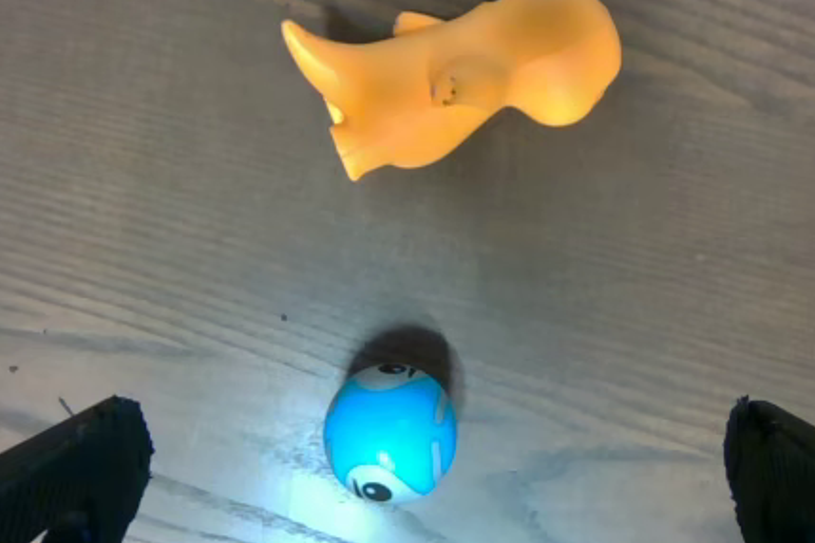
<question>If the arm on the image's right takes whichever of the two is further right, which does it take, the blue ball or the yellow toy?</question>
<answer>The yellow toy.</answer>
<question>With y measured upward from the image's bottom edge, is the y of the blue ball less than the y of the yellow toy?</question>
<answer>Yes.</answer>
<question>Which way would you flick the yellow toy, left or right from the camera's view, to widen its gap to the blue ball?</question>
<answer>Right.</answer>
